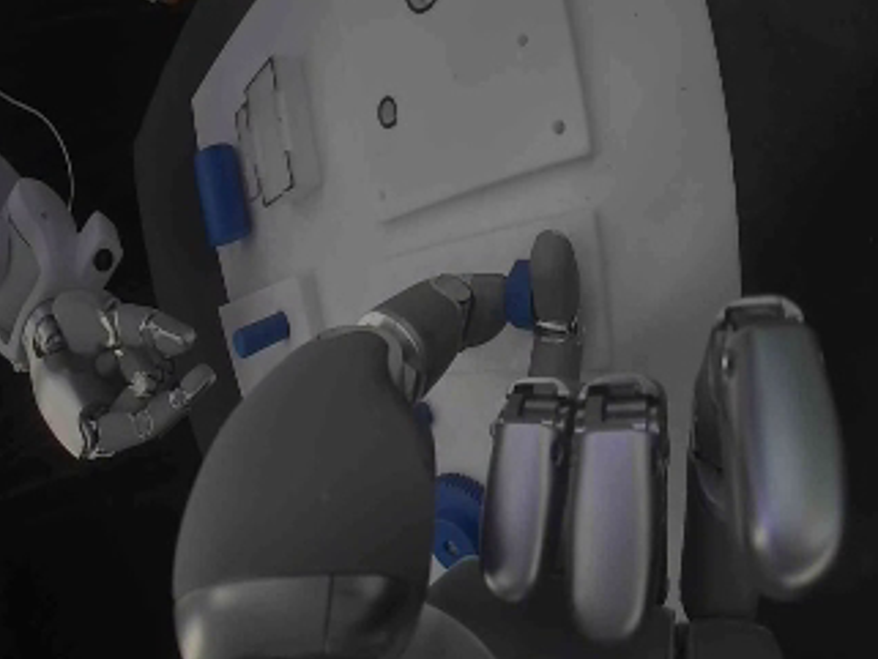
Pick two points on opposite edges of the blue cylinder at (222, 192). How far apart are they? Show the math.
Real size ≈ 6.2 cm
Edge pixels: (213, 145), (231, 239)
Size in the image = √((231 - 213)² + (239 - 145)²) = 96 px
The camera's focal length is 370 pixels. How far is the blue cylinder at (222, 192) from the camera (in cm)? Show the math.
Distance from the camera = focal length × real size / size in the image = 370 × 6.2 / 96 = 23.9 cm
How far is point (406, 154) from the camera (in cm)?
16.1
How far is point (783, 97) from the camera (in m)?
0.094
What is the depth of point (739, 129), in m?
0.105
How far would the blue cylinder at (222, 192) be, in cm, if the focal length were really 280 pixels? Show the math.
Distance from the camera = focal length × real size / size in the image = 280 × 6.2 / 96 = 18.1 cm
